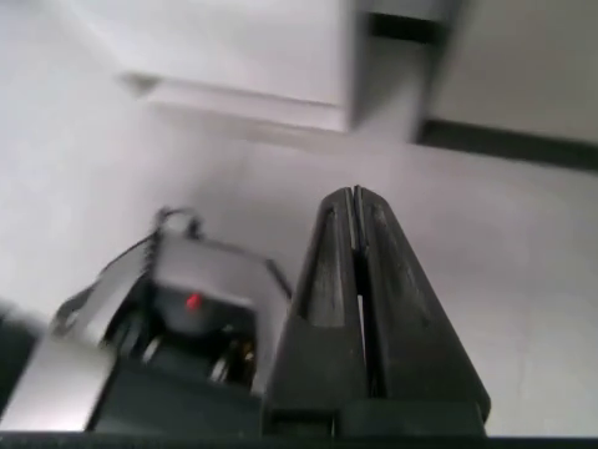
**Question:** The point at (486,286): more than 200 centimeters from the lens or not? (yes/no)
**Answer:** no

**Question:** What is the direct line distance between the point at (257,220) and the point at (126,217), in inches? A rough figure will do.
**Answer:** 14 inches

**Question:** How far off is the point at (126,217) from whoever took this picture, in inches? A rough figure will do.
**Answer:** 44 inches

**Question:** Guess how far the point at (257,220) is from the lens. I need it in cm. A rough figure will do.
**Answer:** 107 centimeters

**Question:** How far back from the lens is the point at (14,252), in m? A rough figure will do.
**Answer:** 1.13 meters

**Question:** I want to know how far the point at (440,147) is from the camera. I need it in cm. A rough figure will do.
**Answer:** 104 centimeters

